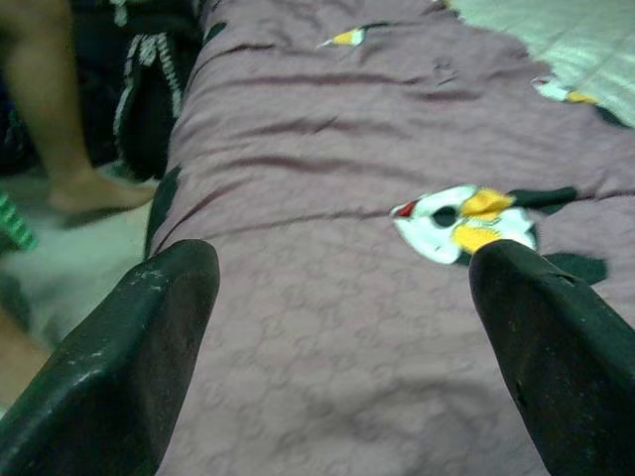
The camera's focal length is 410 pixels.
Prompt: What's the camera depth reading for the spot at [564, 109]? I need it in cm.
Response: About 43.6cm.

Prompt: is the spot at [420, 17] behind the spot at [511, 112] depth-wise
(yes/no)
Response: Yes.

Prompt: From the camera's point of view, is the spot at [475, 151] or the spot at [321, 42] farther away?
Response: The spot at [321, 42].

Prompt: Tell me how far it is between the spot at [511, 112] and the spot at [479, 299]. I need it in cm.
Response: About 39.8cm.

Prompt: Between the spot at [420, 17] and the spot at [564, 109], what's the distance? I need it in cm.
Response: About 37.8cm.

Prompt: For my depth test, please say which of the spot at [479, 299] and the spot at [384, 164] is the farther object.
Response: The spot at [384, 164].

